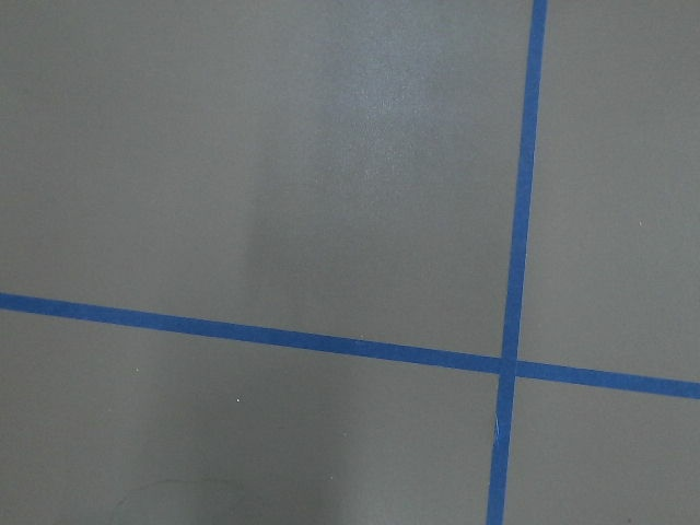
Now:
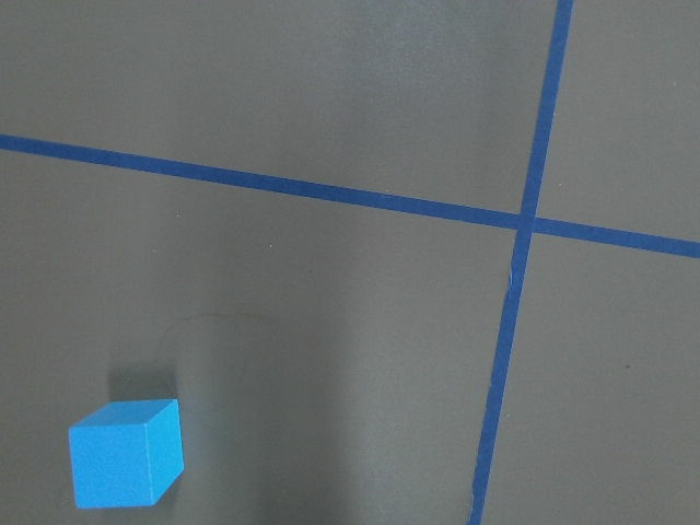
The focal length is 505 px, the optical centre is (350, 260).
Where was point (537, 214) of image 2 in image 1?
[519, 357]
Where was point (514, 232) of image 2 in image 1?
[497, 377]
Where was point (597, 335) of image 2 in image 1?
[591, 485]
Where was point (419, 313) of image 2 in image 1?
[402, 469]
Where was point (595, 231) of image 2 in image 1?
[580, 373]
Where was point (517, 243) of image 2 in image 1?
[501, 389]
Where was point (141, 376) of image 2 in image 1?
out of view
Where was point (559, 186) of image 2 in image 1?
[539, 327]
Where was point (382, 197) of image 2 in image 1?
[357, 344]
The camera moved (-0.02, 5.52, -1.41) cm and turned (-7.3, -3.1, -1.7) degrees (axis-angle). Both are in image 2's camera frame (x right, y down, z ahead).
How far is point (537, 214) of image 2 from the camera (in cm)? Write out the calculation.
In image 1: (519, 357)
Lens distortion: small
Corrected for the turn = (519, 357) rotated by (7.3, 3.1, 1.7) degrees = (545, 298)
Parallax in y = 298 - 214 = 84 px
Pixels from centre = 298 - 260 = 38 px
Depth = (focal length * move down - pixels from centre * move ahead) / parallax = (505 * 5.52 - 38 * (-1.41)) / 84 = (2787.6 - (-53.58)) / 84 = 2841.18 / 84 = 33.8 cm
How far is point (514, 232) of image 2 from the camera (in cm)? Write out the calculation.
In image 1: (497, 377)
Lens distortion: small
Corrected for the turn = (497, 377) rotated by (7.3, 3.1, 1.7) degrees = (521, 317)
Parallax in y = 317 - 232 = 85 px
Pixels from centre = 317 - 260 = 57 px
Depth = (focal length * move down - pixels from centre * move ahead) / parallax = (505 * 5.52 - 57 * (-1.41)) / 85 = (2787.6 - (-80.37)) / 85 = 2867.97 / 85 = 33.7 cm
